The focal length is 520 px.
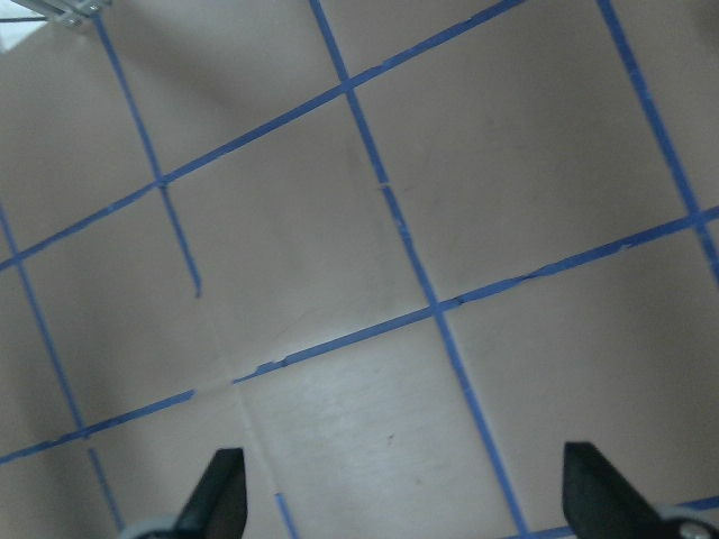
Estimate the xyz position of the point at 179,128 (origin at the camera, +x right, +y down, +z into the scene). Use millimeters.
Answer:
(-203, -157, 582)

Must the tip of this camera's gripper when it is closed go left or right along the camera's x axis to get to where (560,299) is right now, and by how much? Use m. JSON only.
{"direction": "right", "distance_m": 0.170}

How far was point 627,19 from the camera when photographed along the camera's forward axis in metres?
0.443

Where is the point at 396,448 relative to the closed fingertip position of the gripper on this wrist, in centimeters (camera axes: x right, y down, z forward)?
(2.3, 12.7, 37.9)

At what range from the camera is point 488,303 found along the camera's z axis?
0.498 meters

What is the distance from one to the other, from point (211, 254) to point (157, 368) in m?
0.158

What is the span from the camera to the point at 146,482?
25.28 inches

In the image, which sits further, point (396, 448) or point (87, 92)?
point (87, 92)

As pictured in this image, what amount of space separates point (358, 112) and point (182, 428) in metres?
0.414

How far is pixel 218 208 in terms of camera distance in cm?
57.6

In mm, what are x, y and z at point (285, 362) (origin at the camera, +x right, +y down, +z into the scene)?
(-83, 101, 569)

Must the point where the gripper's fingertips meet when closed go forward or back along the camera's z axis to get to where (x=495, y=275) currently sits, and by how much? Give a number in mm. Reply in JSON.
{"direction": "forward", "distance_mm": 334}

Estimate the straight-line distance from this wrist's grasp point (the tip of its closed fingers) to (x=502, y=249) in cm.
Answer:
35.9

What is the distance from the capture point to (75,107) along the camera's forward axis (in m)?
0.622

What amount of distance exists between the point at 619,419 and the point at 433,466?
0.599 feet

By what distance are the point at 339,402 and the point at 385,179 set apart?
9.37 inches

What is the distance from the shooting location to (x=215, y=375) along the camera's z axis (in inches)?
23.52

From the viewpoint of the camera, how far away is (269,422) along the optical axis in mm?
582

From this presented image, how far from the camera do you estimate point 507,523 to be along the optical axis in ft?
1.677

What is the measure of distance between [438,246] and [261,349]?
22.7 cm

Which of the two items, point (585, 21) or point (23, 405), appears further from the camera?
point (23, 405)

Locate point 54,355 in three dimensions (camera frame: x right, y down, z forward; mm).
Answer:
(-393, 110, 667)

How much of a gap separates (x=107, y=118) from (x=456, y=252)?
43.4 centimetres

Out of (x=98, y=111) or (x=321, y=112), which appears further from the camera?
(x=98, y=111)

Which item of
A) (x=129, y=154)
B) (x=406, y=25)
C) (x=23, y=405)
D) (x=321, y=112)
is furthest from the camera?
(x=23, y=405)

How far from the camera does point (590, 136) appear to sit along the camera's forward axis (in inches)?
18.07

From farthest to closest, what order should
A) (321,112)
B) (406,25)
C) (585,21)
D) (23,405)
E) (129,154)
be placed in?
(23,405), (129,154), (321,112), (406,25), (585,21)
